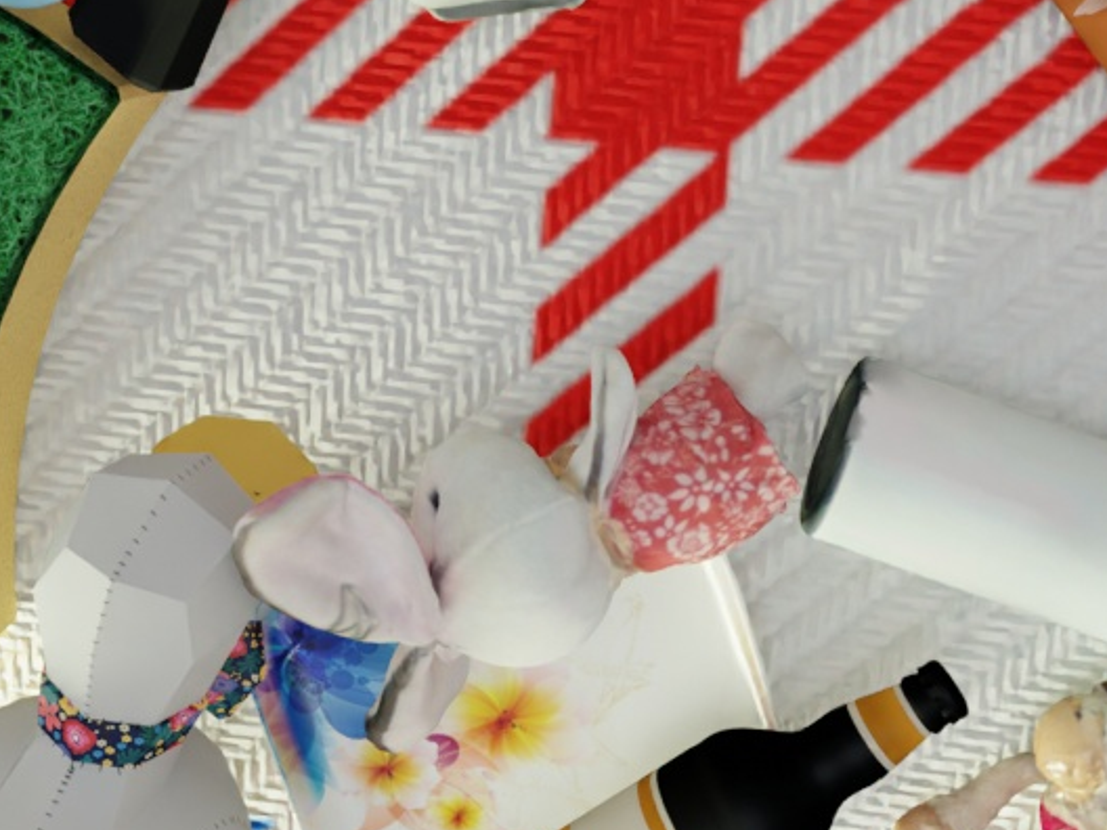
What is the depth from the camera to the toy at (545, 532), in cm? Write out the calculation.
Edge pixels: (316, 630), (795, 351)
True size across the line of sight ≈ 18.2 cm
Apparent size = √((795 − 316)² + (630 − 351)²) = 554 px
Focal length ≈ 1920 px
Distance from the camera = focal length × true size / apparent size = 1920 × 18.2 / 554 = 63.1 cm
